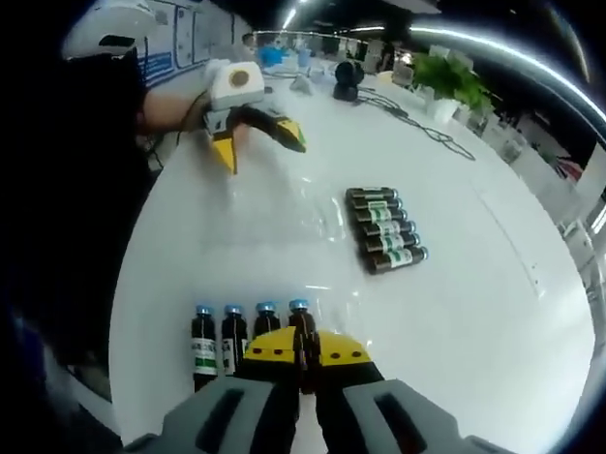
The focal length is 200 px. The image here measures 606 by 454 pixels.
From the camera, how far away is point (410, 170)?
12.19 inches

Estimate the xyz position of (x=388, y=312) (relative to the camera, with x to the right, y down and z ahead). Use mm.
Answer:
(74, 74, 156)

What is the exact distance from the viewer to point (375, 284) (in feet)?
0.570

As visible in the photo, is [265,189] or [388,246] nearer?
[388,246]

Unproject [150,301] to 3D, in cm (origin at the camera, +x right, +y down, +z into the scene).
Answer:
(-14.4, 6.8, 14.4)

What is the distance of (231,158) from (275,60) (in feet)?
3.933

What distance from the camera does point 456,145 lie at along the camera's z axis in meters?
0.466

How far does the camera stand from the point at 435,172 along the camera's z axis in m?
0.321

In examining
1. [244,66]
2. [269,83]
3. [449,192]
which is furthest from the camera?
[269,83]

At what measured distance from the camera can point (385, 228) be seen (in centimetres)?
19.8

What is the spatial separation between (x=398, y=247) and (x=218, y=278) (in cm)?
17.2

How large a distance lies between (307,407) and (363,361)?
0.262ft

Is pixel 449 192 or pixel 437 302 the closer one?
pixel 437 302

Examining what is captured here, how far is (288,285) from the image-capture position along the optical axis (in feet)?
0.558

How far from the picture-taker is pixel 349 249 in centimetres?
19.8

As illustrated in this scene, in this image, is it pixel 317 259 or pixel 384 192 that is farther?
pixel 384 192

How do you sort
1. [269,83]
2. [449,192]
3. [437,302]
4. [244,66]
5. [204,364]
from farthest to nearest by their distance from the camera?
1. [269,83]
2. [449,192]
3. [244,66]
4. [437,302]
5. [204,364]

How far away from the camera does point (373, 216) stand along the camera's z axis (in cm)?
20.8

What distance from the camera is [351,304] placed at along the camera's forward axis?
0.527 ft

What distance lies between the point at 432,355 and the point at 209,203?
0.282 metres

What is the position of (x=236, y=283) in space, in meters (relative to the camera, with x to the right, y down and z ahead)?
(-0.058, 0.048, 0.167)

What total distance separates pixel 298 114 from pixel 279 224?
1.115 feet

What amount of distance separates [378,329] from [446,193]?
26.9 cm
